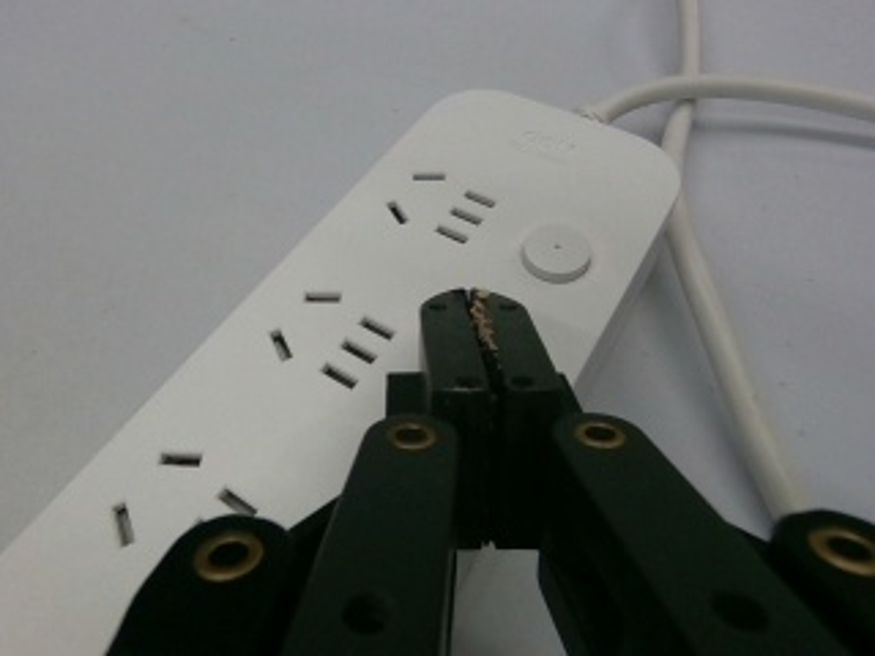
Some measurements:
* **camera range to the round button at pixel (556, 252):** 12.6 centimetres
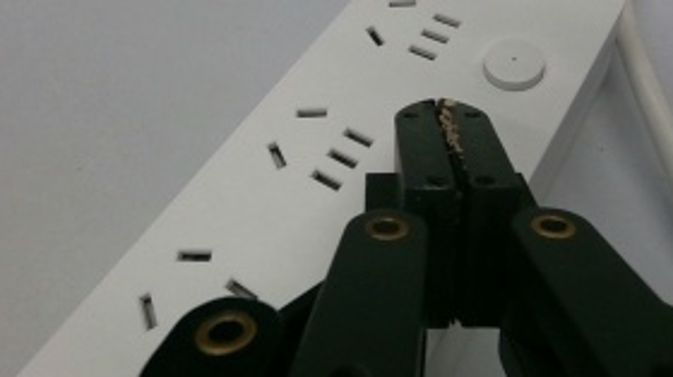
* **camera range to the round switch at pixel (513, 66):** 12.6 centimetres
